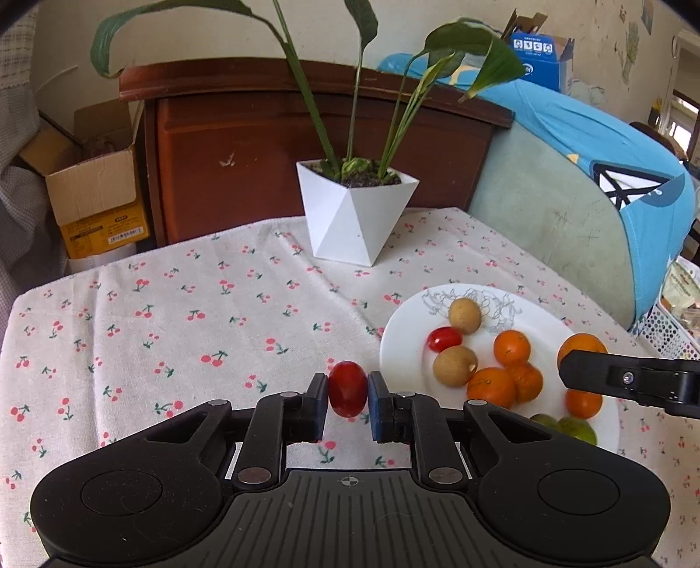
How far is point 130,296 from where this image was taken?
0.223 metres

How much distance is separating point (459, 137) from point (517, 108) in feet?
0.412

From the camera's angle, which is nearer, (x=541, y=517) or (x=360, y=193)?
(x=541, y=517)

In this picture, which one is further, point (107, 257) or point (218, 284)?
point (107, 257)

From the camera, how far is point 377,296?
0.274 meters

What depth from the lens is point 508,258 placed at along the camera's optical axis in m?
0.374

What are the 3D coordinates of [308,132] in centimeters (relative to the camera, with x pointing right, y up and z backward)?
(-4.2, 16.6, -28.6)

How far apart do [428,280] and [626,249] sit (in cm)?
28.0

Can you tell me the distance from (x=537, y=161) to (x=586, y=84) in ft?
3.051

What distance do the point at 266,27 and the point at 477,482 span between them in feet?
2.447

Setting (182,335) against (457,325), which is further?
(457,325)

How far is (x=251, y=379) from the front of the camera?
0.634 feet

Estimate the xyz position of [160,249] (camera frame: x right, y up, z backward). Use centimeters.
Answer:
(-18.5, 5.1, -27.4)

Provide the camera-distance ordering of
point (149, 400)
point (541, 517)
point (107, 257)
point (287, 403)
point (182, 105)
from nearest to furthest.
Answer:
point (541, 517) < point (287, 403) < point (149, 400) < point (182, 105) < point (107, 257)

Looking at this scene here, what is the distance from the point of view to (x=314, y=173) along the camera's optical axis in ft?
0.902

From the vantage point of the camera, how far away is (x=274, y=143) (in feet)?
0.908

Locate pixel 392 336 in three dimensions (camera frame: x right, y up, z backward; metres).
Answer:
(0.028, -0.024, -0.223)

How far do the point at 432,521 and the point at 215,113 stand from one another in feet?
0.975

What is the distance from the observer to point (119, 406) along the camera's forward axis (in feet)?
0.500

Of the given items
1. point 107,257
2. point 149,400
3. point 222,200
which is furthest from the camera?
point 107,257

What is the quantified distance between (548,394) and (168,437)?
246 mm

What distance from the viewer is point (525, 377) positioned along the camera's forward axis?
0.621 ft

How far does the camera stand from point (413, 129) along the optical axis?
34.5 cm
